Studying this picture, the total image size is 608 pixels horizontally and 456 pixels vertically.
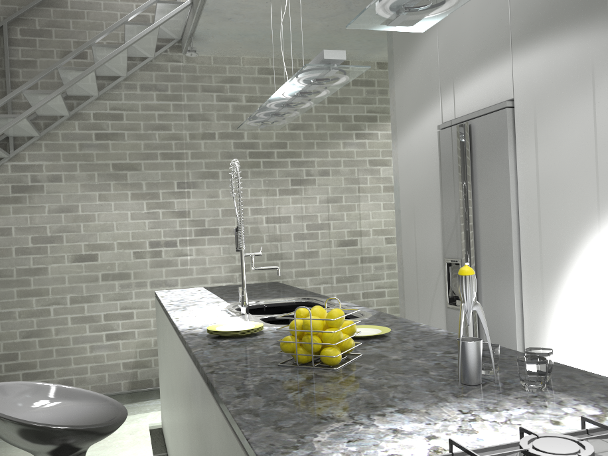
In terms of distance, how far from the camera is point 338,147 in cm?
577

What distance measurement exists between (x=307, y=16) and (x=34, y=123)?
245 cm

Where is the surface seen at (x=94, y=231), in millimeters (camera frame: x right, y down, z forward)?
(-1816, 35, 5083)

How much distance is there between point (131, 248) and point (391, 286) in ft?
8.35

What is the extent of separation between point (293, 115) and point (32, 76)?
276 cm

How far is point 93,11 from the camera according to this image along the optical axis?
5.11 metres

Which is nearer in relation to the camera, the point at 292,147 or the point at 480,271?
the point at 480,271

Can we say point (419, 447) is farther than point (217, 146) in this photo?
No

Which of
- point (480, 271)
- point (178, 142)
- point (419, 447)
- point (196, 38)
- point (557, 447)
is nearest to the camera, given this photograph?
point (557, 447)

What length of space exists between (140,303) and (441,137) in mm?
2961

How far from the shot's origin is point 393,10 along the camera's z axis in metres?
1.85

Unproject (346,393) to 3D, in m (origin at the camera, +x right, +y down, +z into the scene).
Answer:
(0.10, 0.39, 1.38)

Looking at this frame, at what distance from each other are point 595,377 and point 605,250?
146 cm

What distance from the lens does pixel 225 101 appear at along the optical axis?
17.8 ft

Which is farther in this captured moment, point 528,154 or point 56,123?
point 56,123

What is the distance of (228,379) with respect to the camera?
1.57 m

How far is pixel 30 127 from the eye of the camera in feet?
14.8

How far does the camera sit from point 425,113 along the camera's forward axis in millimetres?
4191

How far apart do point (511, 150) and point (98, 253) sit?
11.5 ft

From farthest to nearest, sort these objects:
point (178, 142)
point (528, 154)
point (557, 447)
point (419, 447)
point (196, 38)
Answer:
point (178, 142), point (196, 38), point (528, 154), point (419, 447), point (557, 447)

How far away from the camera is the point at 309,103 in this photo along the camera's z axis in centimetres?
317

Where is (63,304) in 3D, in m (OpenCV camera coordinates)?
(-2.06, 0.65, 5.00)

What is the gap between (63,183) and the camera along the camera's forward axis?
5.01m
